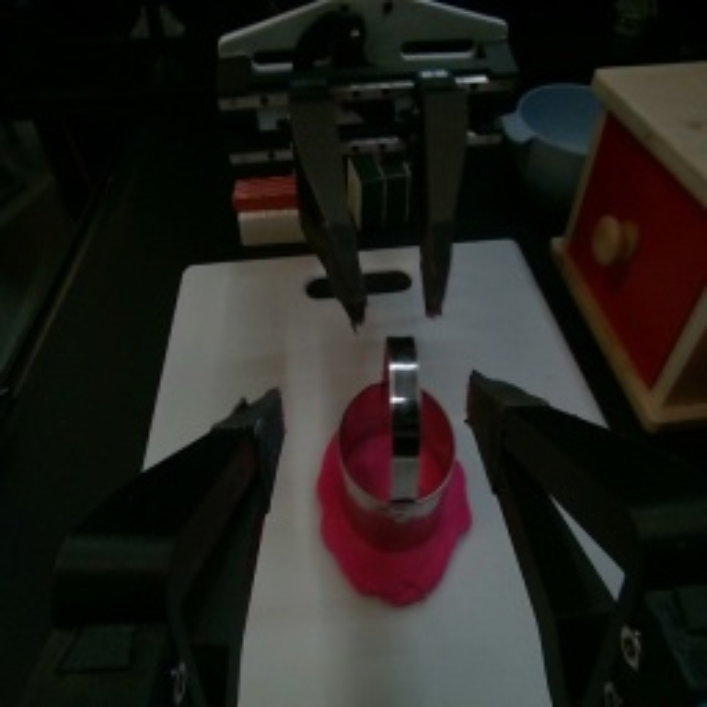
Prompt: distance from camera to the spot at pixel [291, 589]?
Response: 21.6cm

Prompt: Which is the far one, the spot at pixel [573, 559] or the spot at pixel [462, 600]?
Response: the spot at pixel [462, 600]

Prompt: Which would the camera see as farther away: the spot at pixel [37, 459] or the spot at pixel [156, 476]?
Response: the spot at pixel [37, 459]

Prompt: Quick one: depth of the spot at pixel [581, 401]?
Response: 28.2cm

